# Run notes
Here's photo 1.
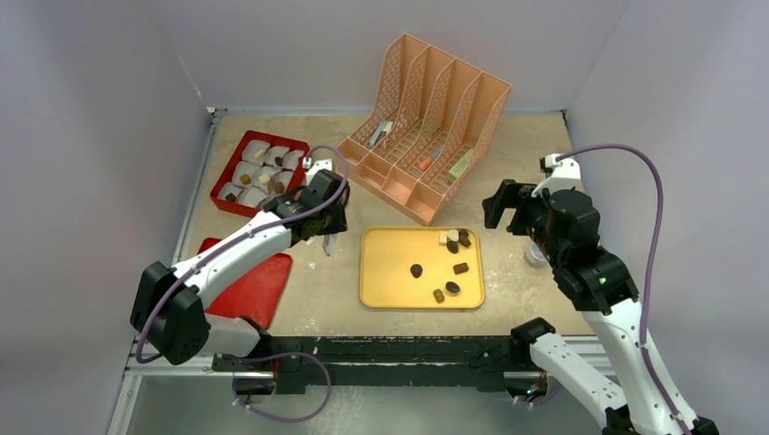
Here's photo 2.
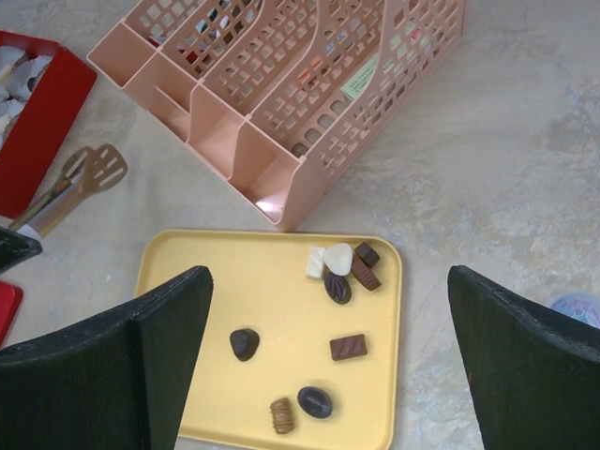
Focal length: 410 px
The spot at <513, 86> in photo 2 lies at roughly 438 mm from the camera.
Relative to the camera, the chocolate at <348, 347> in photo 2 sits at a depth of 396 mm.
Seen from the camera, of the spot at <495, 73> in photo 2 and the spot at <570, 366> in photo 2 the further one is the spot at <495, 73> in photo 2.
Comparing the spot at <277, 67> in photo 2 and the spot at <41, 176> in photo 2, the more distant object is the spot at <41, 176> in photo 2.
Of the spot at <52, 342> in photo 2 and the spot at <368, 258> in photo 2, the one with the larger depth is the spot at <368, 258> in photo 2.
